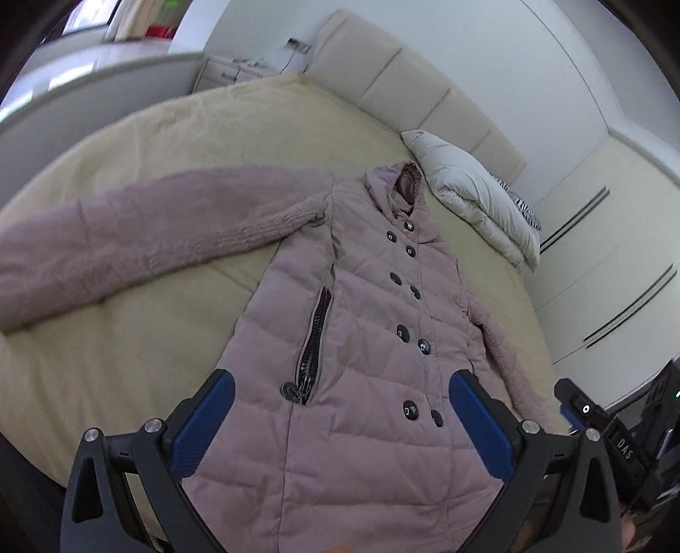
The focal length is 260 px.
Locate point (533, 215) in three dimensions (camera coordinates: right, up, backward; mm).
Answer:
(1209, 494, -1248)

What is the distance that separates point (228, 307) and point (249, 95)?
779mm

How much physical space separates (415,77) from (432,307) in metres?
1.688

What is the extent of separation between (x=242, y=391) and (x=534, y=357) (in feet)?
3.330

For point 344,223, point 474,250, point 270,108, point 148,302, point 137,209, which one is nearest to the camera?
point 148,302

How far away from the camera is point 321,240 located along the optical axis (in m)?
0.365

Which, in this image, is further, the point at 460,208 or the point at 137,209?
the point at 460,208

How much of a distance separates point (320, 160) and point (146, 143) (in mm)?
412

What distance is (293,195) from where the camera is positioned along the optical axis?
391 mm

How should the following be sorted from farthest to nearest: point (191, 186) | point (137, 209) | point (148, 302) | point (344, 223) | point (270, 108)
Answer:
point (270, 108) > point (344, 223) > point (191, 186) > point (137, 209) > point (148, 302)

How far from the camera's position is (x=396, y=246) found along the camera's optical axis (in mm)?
495

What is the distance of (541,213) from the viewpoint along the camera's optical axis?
1.856 metres

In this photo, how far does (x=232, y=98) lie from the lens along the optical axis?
55.1 cm

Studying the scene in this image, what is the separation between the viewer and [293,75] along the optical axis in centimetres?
116.0

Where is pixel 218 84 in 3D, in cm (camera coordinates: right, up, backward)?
(-79.8, 137.9, -115.9)

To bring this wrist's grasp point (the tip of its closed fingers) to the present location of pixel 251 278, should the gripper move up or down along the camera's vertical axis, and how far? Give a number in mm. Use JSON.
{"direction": "up", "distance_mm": 52}

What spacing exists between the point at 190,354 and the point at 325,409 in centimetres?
13.7

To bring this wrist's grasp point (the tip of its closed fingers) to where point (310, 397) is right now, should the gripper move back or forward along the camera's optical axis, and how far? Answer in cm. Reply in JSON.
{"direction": "forward", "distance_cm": 10.2}

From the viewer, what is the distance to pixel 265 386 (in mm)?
216

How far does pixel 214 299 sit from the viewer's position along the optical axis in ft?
0.815

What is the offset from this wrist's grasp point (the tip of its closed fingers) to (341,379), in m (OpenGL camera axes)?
(0.002, -0.054, -0.130)

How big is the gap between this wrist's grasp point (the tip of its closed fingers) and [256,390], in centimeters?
11.7

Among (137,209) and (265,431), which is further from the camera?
(137,209)

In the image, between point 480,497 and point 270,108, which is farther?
point 270,108

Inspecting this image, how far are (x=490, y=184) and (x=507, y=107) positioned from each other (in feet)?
3.742

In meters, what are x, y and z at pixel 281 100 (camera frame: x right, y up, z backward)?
(-0.216, 0.717, -0.753)

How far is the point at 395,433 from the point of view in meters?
0.253
